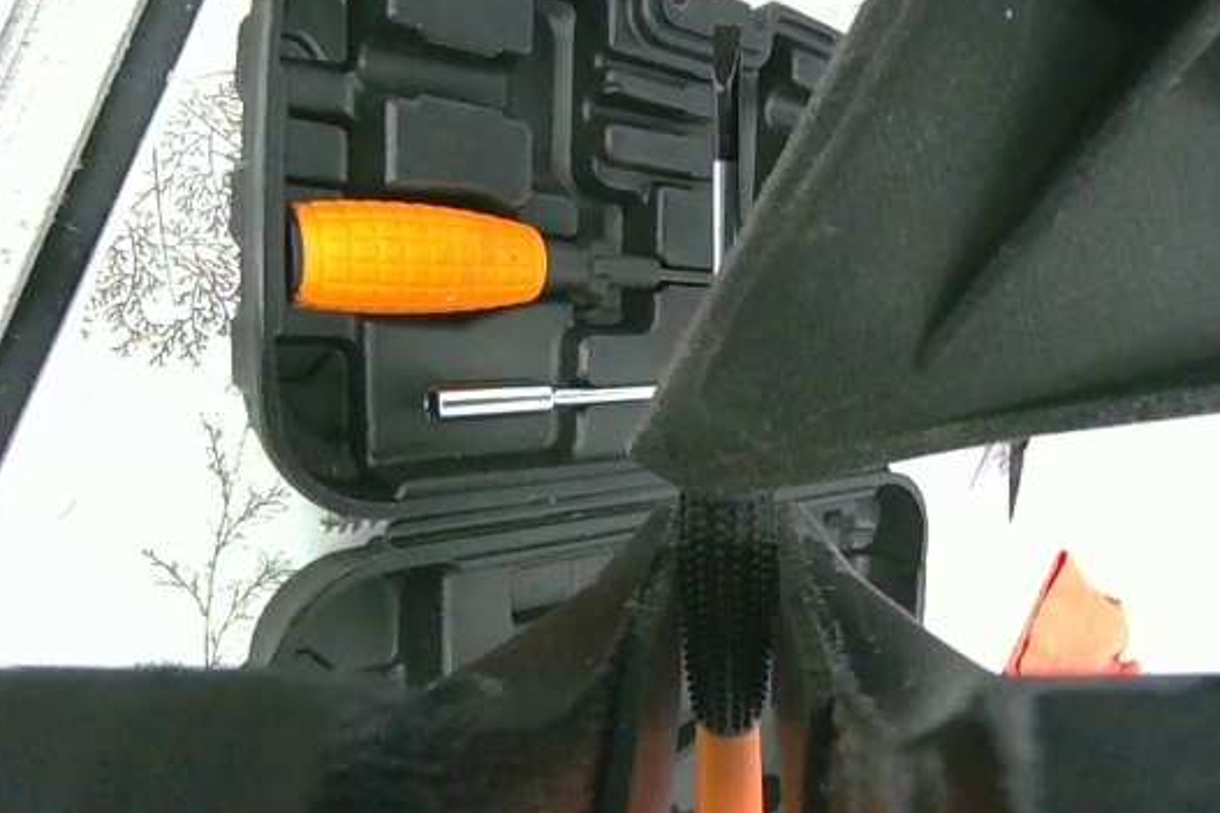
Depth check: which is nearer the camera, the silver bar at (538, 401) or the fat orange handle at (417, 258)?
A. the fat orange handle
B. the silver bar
A.
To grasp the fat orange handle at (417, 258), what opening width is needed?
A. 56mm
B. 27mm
B.
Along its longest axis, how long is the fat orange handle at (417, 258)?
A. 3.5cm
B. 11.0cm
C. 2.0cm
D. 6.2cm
D.
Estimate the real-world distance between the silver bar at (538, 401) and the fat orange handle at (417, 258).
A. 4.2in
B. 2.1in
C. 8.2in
B.
